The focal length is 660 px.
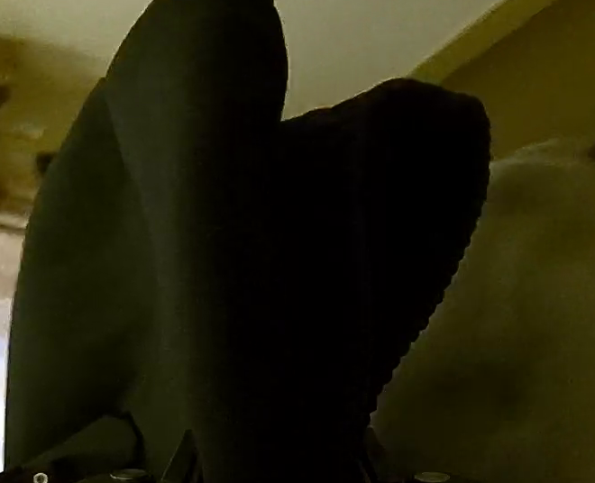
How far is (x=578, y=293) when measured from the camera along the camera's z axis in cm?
14.2

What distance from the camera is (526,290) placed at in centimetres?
14.9

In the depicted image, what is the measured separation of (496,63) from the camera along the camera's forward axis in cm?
140.9

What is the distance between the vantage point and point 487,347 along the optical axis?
14.8cm

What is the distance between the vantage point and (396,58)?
158.0 centimetres

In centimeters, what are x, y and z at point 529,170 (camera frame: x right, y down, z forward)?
(5.8, -1.8, 16.2)

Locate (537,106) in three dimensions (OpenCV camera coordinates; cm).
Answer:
(47.1, -27.0, 125.7)

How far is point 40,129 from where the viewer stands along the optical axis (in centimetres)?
176.9

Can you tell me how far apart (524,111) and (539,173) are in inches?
48.37

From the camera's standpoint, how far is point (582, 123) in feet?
3.73

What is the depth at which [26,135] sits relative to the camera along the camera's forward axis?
1737 millimetres

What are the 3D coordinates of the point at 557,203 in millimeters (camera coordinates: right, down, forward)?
(62, -10, 154)

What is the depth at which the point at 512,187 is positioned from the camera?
0.16 meters
